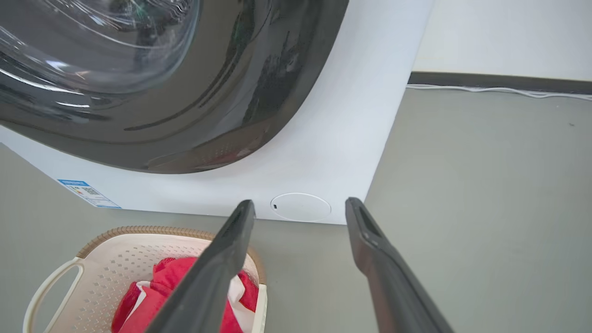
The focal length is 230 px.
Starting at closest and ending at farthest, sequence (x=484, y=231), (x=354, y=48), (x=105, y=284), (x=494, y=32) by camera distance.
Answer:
(x=354, y=48) → (x=105, y=284) → (x=484, y=231) → (x=494, y=32)

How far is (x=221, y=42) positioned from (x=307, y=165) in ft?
0.602

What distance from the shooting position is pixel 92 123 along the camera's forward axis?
25.0 cm

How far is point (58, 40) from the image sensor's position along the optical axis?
0.214m

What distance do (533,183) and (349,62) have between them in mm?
586

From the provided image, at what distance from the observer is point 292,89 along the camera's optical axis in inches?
6.32

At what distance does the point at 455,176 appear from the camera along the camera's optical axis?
0.508 meters

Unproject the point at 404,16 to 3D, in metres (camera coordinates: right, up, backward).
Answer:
(0.076, 0.105, -0.152)

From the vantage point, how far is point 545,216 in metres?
0.435

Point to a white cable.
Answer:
[499,89]

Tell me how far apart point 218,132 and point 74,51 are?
181 millimetres

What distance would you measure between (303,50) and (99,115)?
9.90 inches

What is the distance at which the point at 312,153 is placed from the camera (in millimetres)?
277

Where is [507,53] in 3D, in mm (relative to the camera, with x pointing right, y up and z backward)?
(586, 317, -589)

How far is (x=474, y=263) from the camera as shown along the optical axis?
1.311ft

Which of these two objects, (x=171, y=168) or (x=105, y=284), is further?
(x=105, y=284)

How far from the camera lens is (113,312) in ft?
1.151

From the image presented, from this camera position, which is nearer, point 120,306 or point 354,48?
point 354,48
